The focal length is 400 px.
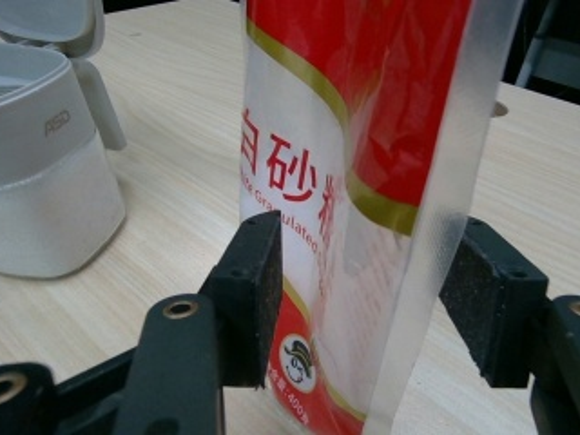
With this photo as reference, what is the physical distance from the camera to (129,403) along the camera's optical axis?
51 millimetres

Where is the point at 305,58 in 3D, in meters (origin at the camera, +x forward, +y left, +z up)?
(0.105, -0.004, 0.042)

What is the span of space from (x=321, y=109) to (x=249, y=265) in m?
0.053

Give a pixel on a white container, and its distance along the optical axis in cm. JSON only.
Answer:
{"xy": [26, 173], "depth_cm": 19.4}

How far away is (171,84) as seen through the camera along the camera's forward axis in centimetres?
42.9

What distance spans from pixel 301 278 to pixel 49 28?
0.629ft

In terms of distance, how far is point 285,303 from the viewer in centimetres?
15.3

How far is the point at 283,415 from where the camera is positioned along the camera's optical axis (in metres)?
0.174

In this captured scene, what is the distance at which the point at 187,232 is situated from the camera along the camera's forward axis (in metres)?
0.261

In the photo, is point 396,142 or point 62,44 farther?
point 62,44

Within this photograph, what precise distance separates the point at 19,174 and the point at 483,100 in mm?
206

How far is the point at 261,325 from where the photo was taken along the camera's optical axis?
76mm

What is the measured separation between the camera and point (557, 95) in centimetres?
140.8

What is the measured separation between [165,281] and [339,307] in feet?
0.515

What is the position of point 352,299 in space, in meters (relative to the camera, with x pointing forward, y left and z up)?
(0.091, -0.015, -0.019)

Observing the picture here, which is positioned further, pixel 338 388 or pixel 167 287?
pixel 167 287

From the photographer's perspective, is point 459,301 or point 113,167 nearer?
point 459,301

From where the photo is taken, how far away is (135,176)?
307 mm
